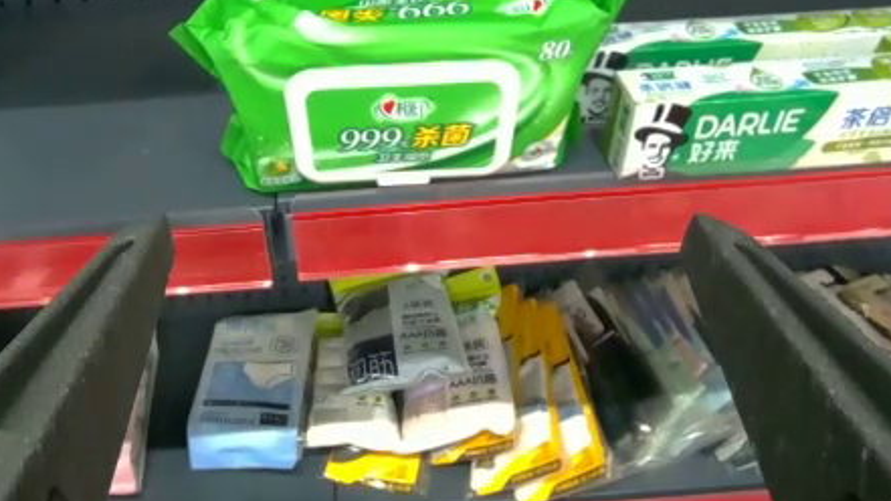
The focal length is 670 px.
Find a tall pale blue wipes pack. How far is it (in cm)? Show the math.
Location: (247, 405)
Edge pixels: (241, 468), (258, 316)
Apparent span = sqrt((258 - 241)^2 + (468 - 316)^2) = 153 px
Actual span ≈ 17.6 cm
Distance = focal length * actual span / apparent span = 670 * 17.6 / 153 = 77.1 cm
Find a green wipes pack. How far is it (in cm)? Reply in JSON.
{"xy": [401, 79], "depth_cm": 32.3}
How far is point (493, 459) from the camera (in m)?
0.67
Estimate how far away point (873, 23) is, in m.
0.40
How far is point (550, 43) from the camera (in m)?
0.32
